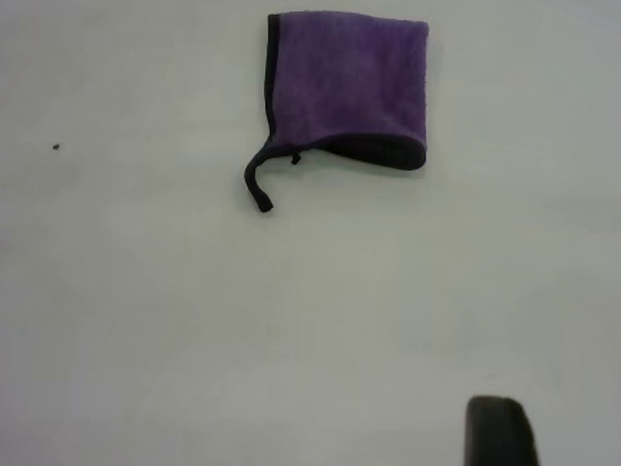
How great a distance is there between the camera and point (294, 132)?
0.563 metres

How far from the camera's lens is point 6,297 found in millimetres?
521

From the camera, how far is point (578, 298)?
51.2 cm

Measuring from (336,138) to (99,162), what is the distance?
0.500ft

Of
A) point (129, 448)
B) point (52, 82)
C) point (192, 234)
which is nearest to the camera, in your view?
point (129, 448)

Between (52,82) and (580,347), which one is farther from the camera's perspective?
(52,82)

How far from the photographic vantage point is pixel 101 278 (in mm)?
526

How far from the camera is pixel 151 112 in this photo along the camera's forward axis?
58.6 cm

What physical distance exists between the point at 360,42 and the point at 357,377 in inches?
9.29

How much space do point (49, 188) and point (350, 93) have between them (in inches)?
7.91

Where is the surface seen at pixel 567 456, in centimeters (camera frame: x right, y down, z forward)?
(13.7, 12.0, 46.6)

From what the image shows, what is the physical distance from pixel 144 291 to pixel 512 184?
9.39 inches

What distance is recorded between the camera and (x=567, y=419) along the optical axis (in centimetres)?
47.7

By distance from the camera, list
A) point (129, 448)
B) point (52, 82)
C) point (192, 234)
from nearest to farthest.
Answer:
point (129, 448)
point (192, 234)
point (52, 82)

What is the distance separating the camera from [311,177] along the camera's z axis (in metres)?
0.559

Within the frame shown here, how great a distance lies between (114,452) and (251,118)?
0.231 metres

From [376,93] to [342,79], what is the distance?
0.085 ft

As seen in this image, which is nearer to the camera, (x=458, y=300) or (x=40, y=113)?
(x=458, y=300)

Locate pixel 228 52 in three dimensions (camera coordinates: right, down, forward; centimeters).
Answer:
(-5.7, -12.6, 61.0)

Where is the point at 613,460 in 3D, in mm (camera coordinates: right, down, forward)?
(162, 122, 465)

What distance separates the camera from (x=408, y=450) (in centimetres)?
47.0

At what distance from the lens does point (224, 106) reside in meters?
0.587

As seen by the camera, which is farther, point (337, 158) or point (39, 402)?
point (337, 158)
